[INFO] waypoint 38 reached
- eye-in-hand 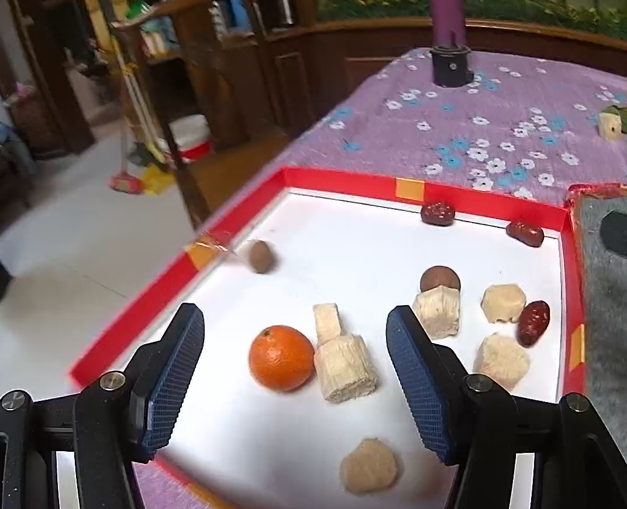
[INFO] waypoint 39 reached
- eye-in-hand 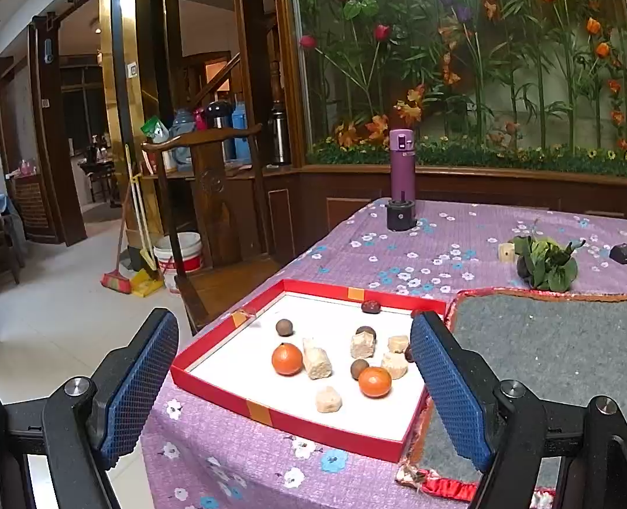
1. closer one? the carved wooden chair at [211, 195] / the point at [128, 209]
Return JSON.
{"estimate": "carved wooden chair at [211, 195]"}
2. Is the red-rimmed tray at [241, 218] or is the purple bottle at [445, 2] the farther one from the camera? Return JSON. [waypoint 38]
{"estimate": "purple bottle"}
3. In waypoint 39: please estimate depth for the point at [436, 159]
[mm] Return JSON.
{"estimate_mm": 1595}
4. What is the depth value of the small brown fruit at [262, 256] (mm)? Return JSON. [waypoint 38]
{"estimate_mm": 262}
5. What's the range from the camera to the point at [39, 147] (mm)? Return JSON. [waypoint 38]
{"estimate_mm": 3139}
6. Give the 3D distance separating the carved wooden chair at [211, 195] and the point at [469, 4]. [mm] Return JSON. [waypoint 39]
{"estimate_mm": 1420}
